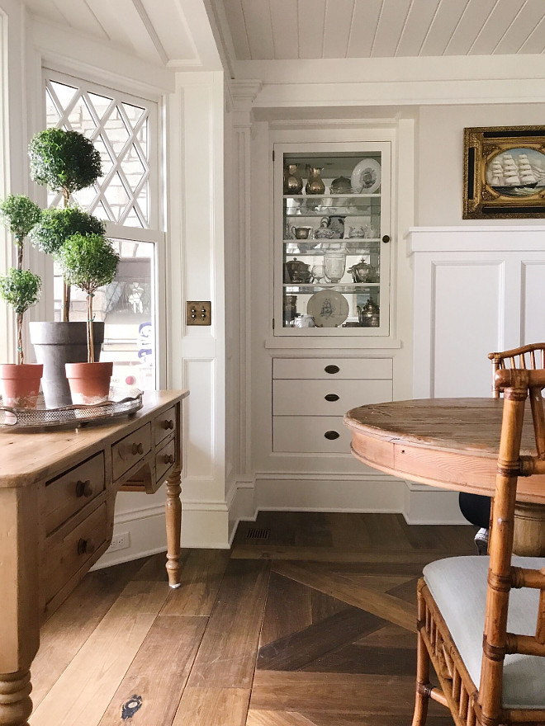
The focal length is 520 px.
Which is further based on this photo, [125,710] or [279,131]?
[279,131]

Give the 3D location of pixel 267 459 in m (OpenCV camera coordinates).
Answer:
(-0.03, 0.61, 3.27)

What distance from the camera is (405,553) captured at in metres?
2.58

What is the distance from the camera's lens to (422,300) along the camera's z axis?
9.81ft

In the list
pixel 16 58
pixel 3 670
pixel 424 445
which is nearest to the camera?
pixel 3 670

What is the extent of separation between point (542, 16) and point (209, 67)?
1.65 m

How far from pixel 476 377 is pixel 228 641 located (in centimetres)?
200

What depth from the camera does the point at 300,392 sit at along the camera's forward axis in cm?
325

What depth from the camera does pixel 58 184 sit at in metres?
1.57

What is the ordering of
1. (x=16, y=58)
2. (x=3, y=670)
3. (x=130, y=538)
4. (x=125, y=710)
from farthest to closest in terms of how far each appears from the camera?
(x=130, y=538)
(x=16, y=58)
(x=125, y=710)
(x=3, y=670)

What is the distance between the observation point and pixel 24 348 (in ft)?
6.82

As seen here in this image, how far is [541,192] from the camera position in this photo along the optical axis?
2.99 m

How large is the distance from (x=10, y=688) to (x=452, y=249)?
111 inches

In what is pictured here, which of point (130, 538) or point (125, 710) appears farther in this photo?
point (130, 538)

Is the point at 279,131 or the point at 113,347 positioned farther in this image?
the point at 279,131

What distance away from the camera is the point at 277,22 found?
2592 millimetres

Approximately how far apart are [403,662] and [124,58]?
275cm

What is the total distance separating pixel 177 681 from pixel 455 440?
1.15 meters

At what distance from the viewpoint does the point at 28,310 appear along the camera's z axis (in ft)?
6.86

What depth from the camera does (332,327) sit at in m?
3.28

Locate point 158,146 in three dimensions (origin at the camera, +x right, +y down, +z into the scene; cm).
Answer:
(-58, -109, 261)

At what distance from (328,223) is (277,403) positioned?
3.92ft

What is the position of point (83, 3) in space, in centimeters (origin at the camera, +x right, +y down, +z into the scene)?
(-75, -144, 206)
